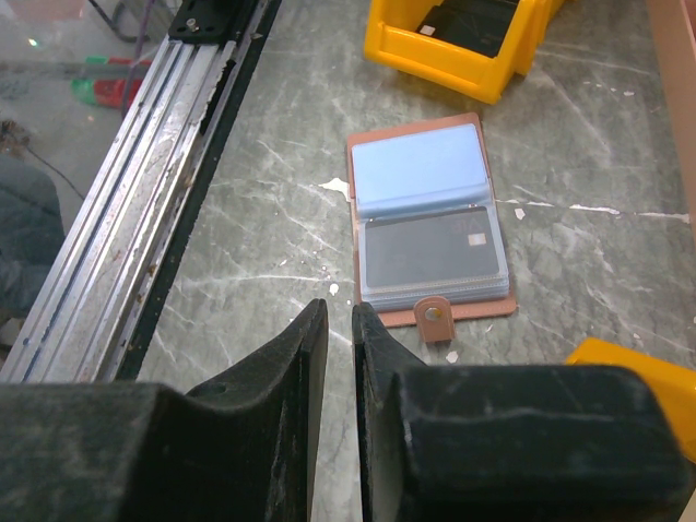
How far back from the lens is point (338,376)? 287 mm.
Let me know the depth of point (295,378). 86 mm.
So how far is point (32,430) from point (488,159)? 329 mm.
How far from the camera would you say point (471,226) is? 289 mm.
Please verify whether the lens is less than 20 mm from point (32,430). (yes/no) No.
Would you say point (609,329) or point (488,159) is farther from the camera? Point (488,159).
